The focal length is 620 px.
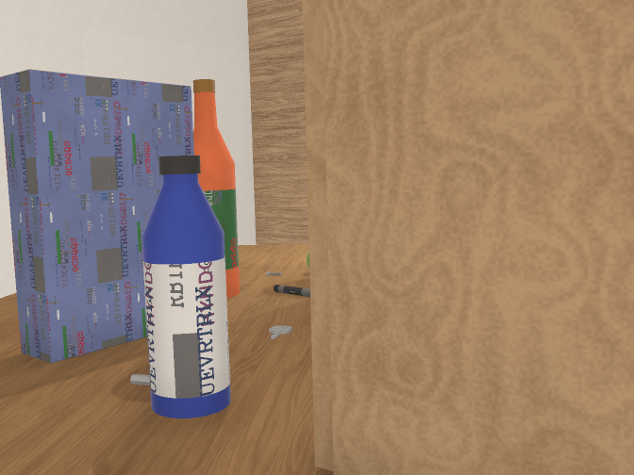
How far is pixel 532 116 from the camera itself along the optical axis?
11.06 inches

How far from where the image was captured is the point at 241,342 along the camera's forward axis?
634 millimetres

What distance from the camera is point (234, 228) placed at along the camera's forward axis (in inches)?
34.01

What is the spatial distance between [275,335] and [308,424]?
0.749ft

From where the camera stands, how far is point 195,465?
37.0cm

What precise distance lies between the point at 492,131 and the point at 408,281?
0.083 meters

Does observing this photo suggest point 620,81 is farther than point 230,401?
No

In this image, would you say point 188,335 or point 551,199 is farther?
point 188,335

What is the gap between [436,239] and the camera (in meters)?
0.308

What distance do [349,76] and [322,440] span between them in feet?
0.666

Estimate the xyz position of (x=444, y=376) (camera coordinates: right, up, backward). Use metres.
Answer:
(0.063, -0.069, -0.313)

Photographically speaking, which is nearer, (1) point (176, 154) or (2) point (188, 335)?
(2) point (188, 335)

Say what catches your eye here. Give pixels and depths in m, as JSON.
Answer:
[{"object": "bottle", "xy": [185, 297], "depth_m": 0.431}, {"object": "box", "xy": [85, 202], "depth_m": 0.594}, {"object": "pen", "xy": [291, 290], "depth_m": 0.867}]

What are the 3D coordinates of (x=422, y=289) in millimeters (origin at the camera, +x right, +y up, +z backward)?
(52, -26, -314)

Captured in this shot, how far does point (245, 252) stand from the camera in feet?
4.390

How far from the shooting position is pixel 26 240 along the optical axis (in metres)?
0.577

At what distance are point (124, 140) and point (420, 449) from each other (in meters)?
0.444

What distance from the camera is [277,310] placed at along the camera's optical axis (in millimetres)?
776
